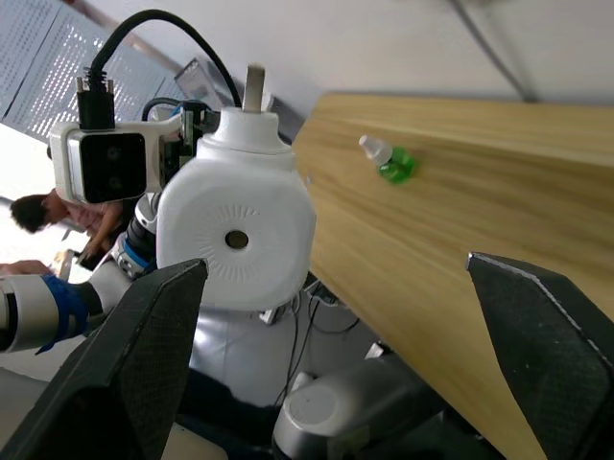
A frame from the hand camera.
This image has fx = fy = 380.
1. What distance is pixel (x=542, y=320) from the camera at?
About 7.0 cm
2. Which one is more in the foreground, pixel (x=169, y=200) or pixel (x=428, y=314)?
Pixel (x=169, y=200)
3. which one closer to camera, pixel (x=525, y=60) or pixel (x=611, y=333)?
Pixel (x=611, y=333)
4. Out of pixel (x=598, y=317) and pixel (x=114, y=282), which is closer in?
Pixel (x=598, y=317)
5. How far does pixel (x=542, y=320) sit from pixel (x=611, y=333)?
About 1.0 cm
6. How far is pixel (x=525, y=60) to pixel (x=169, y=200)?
About 38.2 cm
